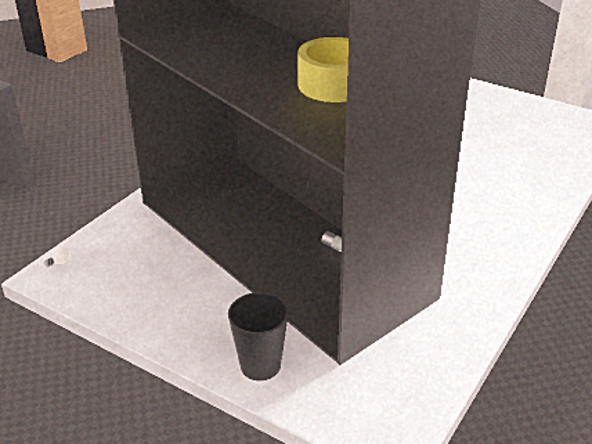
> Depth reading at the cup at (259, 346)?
about 100.5cm
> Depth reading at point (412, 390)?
about 103.8cm
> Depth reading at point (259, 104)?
about 102.3cm
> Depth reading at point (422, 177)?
about 99.7cm
